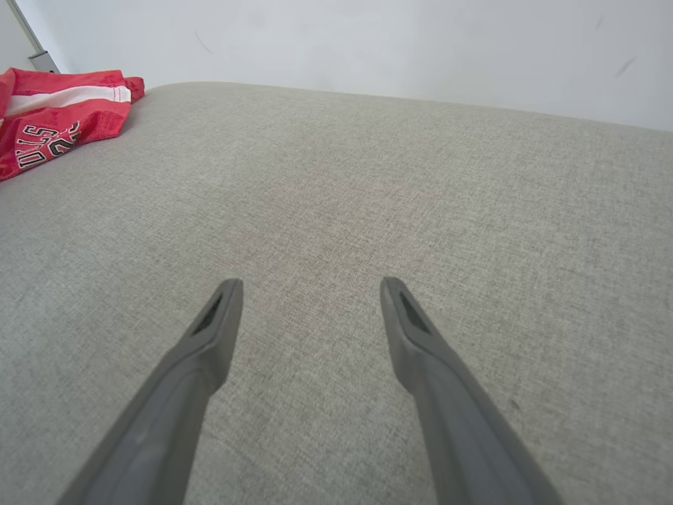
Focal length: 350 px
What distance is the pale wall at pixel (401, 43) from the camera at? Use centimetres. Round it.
41 centimeters.
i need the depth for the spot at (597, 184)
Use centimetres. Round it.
17 centimeters.
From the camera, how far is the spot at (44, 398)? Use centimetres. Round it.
13 centimeters.
